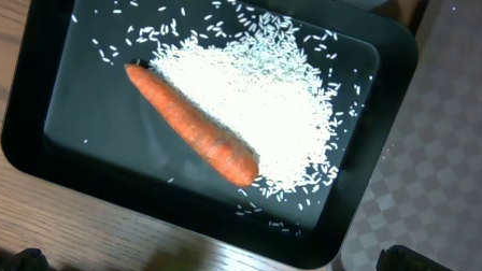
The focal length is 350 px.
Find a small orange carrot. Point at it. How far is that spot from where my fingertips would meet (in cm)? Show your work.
Where the fingertips would meet: at (207, 266), depth: about 9.5 cm
Small orange carrot: at (192, 141), depth: about 27.3 cm
Forward = object depth - fingertip depth = 27.3 - 9.5 = 17.8 cm
Right of the fingertips: about -1.4 cm
Down from the fingertips: about -3.5 cm
Straight-line distance = sqrt(forward^2 + right^2 + down^2) = sqrt(17.8^2 + (-1.4)^2 + (-3.5)^2) = 18.2 cm
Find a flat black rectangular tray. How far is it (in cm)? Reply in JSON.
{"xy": [80, 110], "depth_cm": 29.9}
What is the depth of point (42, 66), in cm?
28.3
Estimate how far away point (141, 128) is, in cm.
29.6
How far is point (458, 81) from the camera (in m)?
0.265
